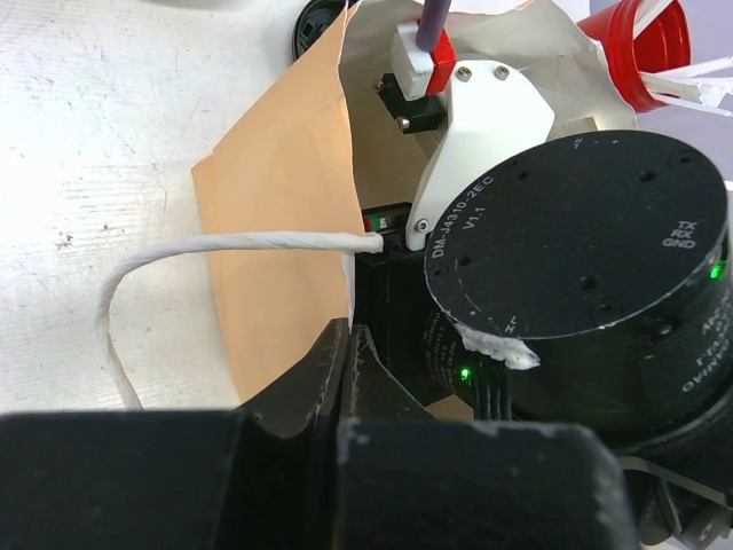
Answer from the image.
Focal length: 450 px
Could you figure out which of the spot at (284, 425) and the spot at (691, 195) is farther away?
The farther one is the spot at (691, 195).
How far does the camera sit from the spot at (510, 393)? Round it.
13 centimeters, roughly.
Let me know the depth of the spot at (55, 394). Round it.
31 centimeters.
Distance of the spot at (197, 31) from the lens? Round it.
35 centimeters or so.
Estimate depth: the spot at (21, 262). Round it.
About 29 centimeters from the camera.
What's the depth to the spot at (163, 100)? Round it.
34 centimeters.
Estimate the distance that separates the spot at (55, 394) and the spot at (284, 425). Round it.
Around 32 centimeters.
